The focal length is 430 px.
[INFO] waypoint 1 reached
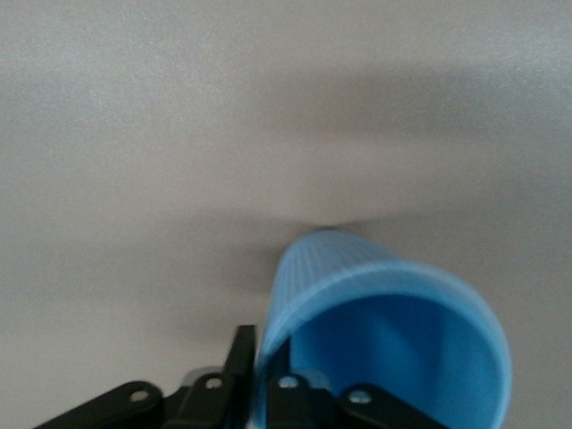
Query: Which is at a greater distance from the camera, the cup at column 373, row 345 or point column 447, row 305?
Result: The cup at column 373, row 345, by depth.
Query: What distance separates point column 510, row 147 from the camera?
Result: The depth is 21.2 centimetres.
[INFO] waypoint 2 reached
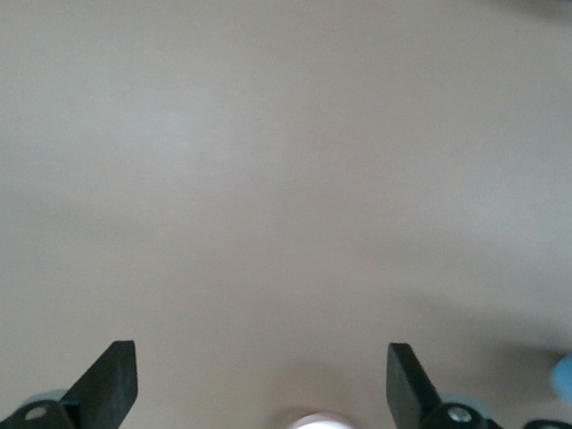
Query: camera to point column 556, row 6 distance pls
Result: Roughly 52.6 centimetres.
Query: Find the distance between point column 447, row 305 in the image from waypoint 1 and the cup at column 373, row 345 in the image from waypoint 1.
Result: About 4.7 centimetres, straight-line.
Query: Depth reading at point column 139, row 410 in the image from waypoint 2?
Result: It's roughly 59.6 centimetres from the lens.
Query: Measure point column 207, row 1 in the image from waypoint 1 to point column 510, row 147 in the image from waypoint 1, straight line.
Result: Somewhere around 16.4 centimetres.
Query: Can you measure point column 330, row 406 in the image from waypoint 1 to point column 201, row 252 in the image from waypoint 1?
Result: It comes to 13.1 centimetres.
